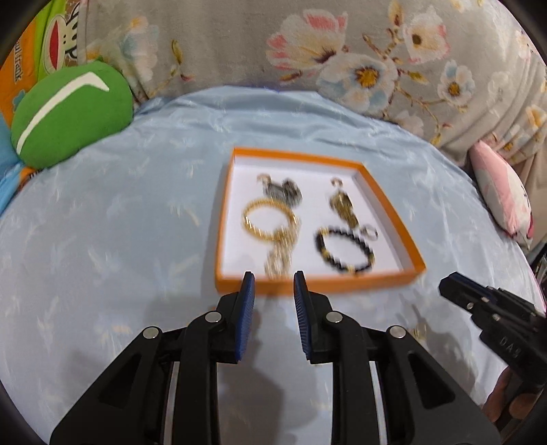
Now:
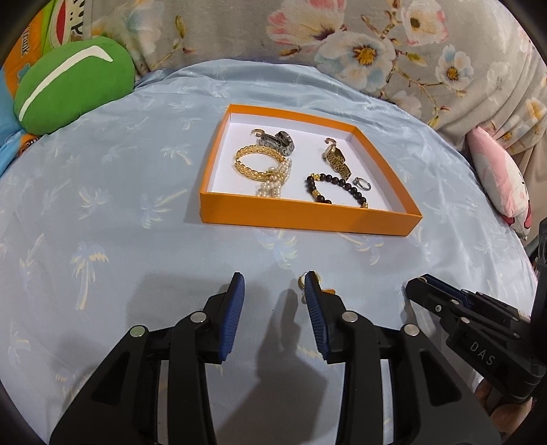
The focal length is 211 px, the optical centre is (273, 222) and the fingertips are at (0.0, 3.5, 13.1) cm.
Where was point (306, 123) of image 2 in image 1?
[312, 164]
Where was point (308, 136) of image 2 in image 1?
[314, 178]
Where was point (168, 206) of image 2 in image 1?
[182, 277]
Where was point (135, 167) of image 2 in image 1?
[142, 225]
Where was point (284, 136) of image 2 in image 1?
[291, 186]
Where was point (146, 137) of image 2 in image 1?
[150, 185]
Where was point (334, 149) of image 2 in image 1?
[341, 196]
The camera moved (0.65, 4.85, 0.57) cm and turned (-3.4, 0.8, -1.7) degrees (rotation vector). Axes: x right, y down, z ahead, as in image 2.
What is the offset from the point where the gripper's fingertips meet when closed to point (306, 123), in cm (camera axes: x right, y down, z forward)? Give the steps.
In image 1: (312, 164)
Lens distortion: too large to triangulate
Estimated depth ≈ 30.0 cm
Right of the camera ≈ 5.2 cm
Down from the camera ≈ -15.4 cm
From the fingertips = (right, down, depth) - fingertips = (5.2, -15.4, 30.0) - (0.0, 3.5, 13.1) = (5.2, -18.9, 16.9) cm
Would closing now pinch that exact spot? no
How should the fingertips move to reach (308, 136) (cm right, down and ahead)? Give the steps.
In image 1: (314, 178)
Lens distortion: too large to triangulate
Estimated depth ≈ 30.0 cm
Right of the camera ≈ 5.4 cm
Down from the camera ≈ -13.1 cm
From the fingertips = (right, down, depth) - fingertips = (5.4, -13.1, 30.0) - (0.0, 3.5, 13.1) = (5.4, -16.6, 16.9) cm
Would closing now pinch that exact spot? no
